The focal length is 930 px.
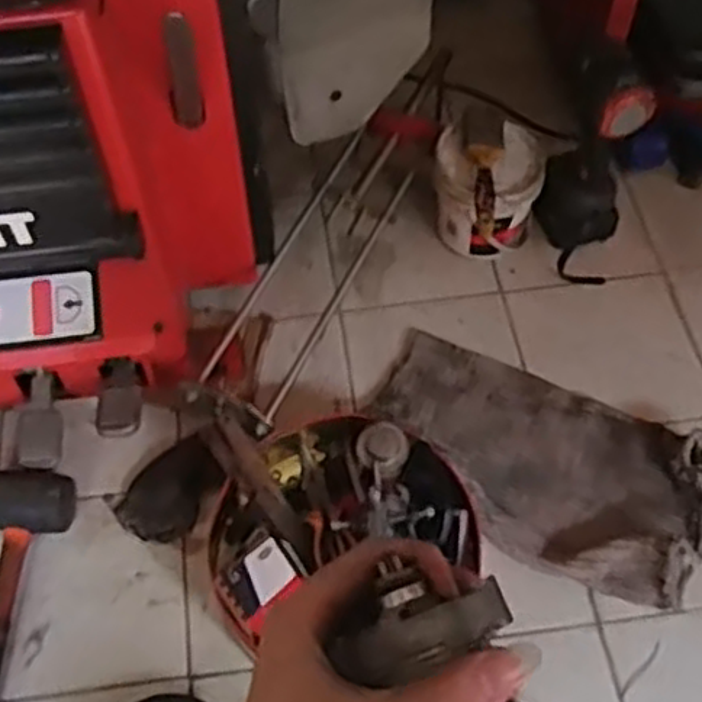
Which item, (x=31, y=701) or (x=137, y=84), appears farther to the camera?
(x=31, y=701)

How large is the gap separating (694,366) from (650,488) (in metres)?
0.167

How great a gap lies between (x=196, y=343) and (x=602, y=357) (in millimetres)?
465

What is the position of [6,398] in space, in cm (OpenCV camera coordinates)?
(-38.4, 5.2, 102.6)

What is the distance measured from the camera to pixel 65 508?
92.7 centimetres

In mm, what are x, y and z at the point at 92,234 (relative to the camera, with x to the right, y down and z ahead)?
(-222, -100, 786)

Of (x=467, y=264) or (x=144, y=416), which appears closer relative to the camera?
(x=144, y=416)

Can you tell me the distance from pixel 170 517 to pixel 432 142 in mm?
533

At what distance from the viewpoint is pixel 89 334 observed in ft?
2.648

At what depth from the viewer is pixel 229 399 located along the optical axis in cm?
93.6

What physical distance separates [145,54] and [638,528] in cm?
65.3

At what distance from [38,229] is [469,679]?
0.571 m

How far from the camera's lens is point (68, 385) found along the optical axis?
1.006m

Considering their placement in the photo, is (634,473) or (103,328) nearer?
(103,328)

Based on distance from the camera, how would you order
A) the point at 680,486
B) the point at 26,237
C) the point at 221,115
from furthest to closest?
1. the point at 680,486
2. the point at 221,115
3. the point at 26,237

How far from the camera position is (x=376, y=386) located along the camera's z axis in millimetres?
1055

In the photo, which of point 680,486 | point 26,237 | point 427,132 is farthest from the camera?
point 427,132

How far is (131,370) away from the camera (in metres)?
1.000

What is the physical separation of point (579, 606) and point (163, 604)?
1.330 ft

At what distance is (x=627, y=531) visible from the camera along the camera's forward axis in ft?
3.098

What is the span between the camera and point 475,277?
1.130 m

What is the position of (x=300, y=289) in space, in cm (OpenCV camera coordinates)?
(-6.1, -7.5, 112.5)

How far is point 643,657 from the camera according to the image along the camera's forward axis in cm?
89.6
